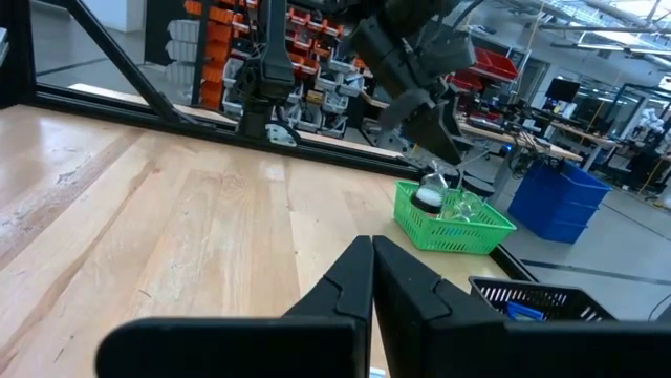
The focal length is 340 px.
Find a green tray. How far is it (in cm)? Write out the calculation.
Location: (441, 235)
Edge pixels: (394, 209), (502, 240)
Size in pixels = √((502 - 394)² + (240 - 209)²) = 112 px
Actual size ≈ 15.9 cm
Depth = focal length · actual size / size in pixels = 340 · 15.9 / 112 = 48.3 cm
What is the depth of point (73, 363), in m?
0.215
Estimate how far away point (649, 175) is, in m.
4.816
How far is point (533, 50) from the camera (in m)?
4.644
